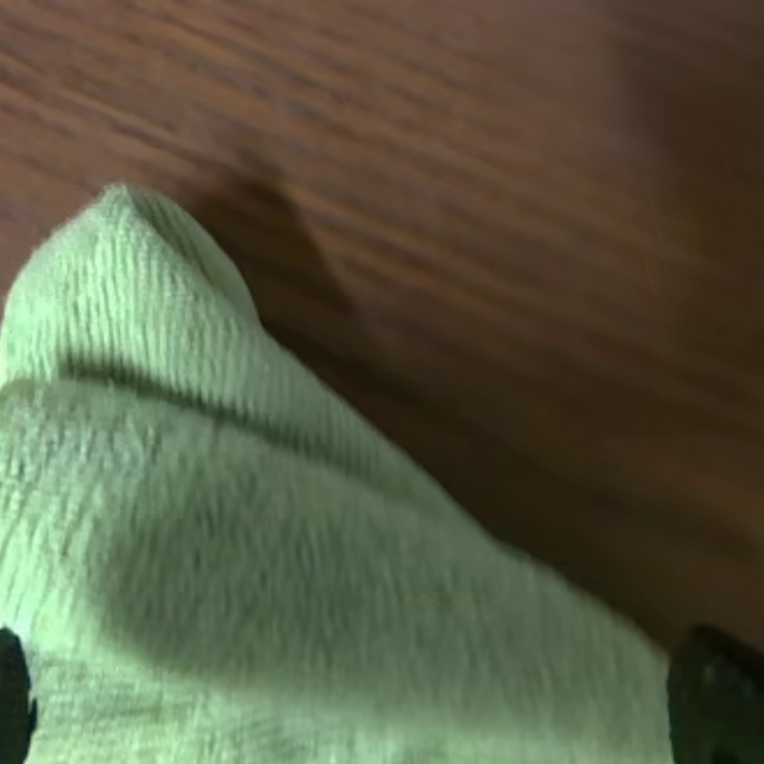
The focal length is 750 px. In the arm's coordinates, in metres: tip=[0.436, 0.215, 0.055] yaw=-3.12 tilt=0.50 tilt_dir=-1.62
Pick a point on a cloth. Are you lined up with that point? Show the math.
Cloth: at (322, 670)
Where the gripper would land: (331, 629)
Gap right in the image ≈ -0.001 m
Gap up in the image ≈ -0.007 m
Image right, in the arm's axes = (cos(yaw), sin(yaw)) = (cos(-3.12), sin(-3.12)) = (-1.000, -0.022)
Image up, in the arm's axes = (-sin(yaw), cos(yaw)) = (0.022, -1.000)
Move = gap right · image right + gap up · image up = -0.001 · (-1.000, -0.022) + (-0.007) · (0.022, -1.000) = (0.001, 0.007) m
Goal = tip + move = (0.436, 0.215) + (0.001, 0.007) = (0.437, 0.222) m
Length of the move = √(0.001² + 0.007²) = 0.007 m
Lined up (within 0.02 m)? 0.007 < 0.02, so yes
